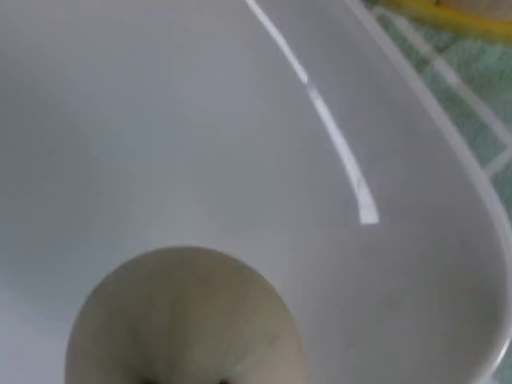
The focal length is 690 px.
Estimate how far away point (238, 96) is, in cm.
18.6
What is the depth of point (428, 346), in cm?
16.3
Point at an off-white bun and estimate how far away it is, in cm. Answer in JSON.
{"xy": [184, 327], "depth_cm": 12.2}
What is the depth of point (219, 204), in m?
0.190
